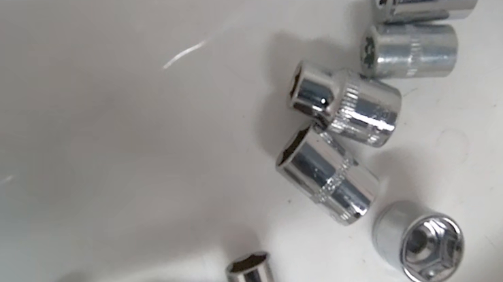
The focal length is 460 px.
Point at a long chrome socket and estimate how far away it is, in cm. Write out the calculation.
Pixel: (317, 164)
Edge pixels: (291, 140), (368, 209)
Size in pixels = sqrt((368 - 291)^2 + (209 - 140)^2) = 103 px
Physical size ≈ 2.8 cm
Distance = focal length * physical size / size in pixels = 460 * 2.8 / 103 = 12.5 cm
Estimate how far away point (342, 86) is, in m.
0.117
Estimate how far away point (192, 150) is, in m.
0.122
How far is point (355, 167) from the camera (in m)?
0.126
